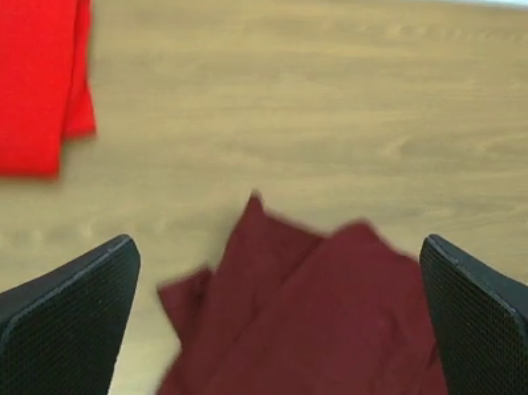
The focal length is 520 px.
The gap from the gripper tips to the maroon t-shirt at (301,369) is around 28.5 cm.
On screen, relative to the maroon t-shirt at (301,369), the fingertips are higher.
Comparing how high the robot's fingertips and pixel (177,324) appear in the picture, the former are higher.
